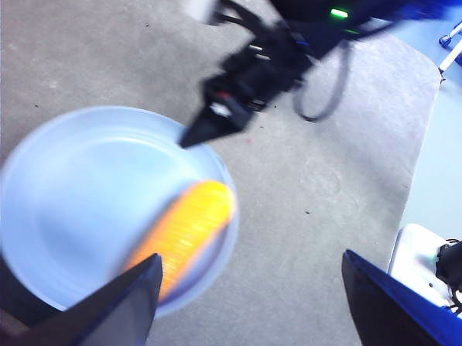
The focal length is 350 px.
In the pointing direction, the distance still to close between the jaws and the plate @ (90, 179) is 0.257 m.
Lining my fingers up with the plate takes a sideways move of 0.180 m to the left.
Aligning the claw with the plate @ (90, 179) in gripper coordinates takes 0.180 m to the left and 0.068 m down.
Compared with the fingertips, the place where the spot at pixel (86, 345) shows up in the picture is lower.
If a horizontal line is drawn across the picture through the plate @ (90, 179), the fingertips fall below it.
